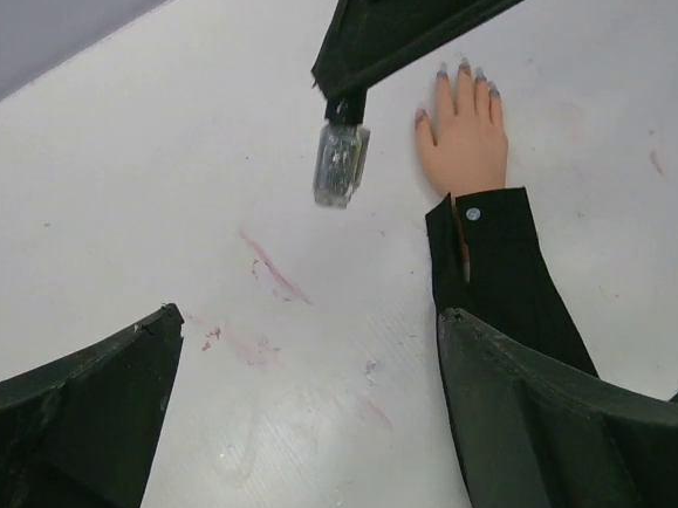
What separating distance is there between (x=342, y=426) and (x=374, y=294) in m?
0.121

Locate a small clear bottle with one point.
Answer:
(341,164)

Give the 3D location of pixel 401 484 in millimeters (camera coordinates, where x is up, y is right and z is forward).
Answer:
(-187, 50, 367)

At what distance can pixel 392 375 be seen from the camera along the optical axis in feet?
1.313

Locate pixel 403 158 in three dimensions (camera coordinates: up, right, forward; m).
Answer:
(0.099, 0.067, 0.482)

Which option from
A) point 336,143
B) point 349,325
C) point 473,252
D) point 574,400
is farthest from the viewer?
point 349,325

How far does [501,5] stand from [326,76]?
0.065m

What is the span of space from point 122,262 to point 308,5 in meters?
0.388

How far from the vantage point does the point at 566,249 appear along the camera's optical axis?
1.410 feet

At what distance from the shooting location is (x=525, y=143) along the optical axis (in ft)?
1.563

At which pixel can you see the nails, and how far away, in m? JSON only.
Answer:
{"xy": [465, 67], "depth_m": 0.502}

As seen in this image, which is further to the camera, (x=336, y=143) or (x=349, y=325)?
(x=349, y=325)

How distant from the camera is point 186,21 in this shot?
589mm

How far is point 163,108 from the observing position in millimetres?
538

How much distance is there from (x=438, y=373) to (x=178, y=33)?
0.518m

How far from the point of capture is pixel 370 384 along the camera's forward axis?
399 mm

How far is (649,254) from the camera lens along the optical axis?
421 millimetres

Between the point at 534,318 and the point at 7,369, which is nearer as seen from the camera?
the point at 534,318

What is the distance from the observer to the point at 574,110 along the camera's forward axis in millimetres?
486
